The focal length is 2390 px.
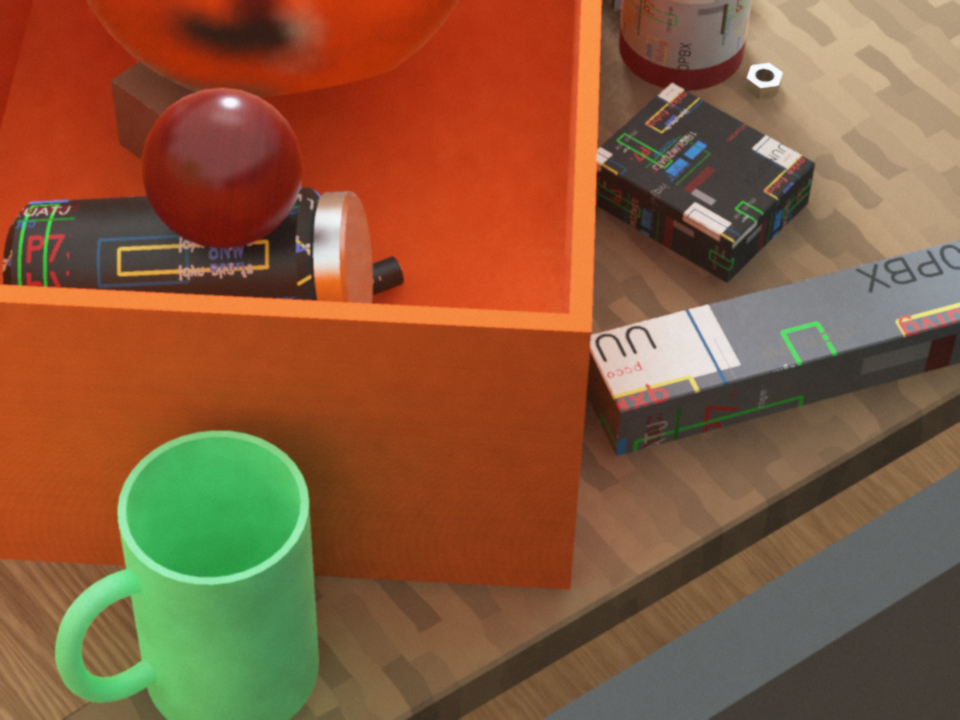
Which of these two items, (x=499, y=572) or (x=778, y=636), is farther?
(x=499, y=572)

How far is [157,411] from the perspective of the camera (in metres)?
0.94

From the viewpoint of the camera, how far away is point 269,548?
38.55 inches

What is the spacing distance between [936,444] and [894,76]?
0.95 meters

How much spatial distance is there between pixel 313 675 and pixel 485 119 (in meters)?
0.34

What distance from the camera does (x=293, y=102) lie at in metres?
1.20

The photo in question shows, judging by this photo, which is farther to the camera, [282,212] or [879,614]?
[282,212]

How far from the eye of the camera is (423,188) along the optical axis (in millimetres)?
1167

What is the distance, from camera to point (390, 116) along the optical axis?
119.9 cm

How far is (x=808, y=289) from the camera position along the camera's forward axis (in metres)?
1.09

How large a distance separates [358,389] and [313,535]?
10.1cm

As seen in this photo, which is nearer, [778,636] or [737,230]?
[778,636]

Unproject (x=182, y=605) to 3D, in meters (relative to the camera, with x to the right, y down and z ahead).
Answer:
(-0.112, 0.092, 0.898)

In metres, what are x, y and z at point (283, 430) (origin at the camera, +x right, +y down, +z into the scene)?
(-0.078, 0.028, 0.946)

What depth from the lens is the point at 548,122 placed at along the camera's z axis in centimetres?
119.8

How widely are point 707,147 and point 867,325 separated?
132 mm

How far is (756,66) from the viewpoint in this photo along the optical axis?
122.0cm
